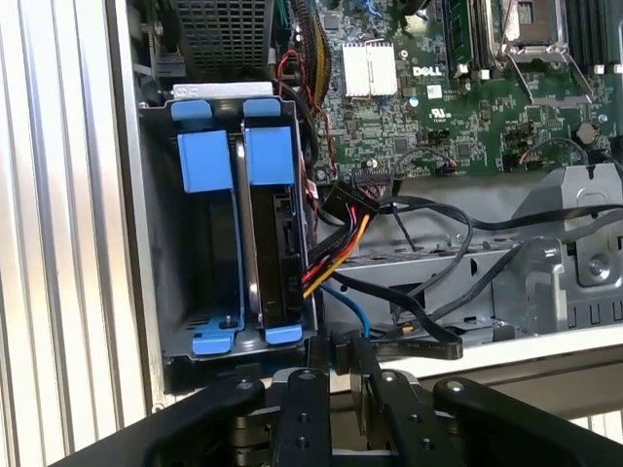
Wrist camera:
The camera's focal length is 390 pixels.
- In this picture, how far from the camera is the grey cage near (161, 243)?
- It's about 19 centimetres away.
- is the disk near (274, 249) further away than 8 centimetres from cam
- yes
- Which is the more faraway one, the spot at pixel (337, 166) or the spot at pixel (243, 273)?
- That's the spot at pixel (337, 166).
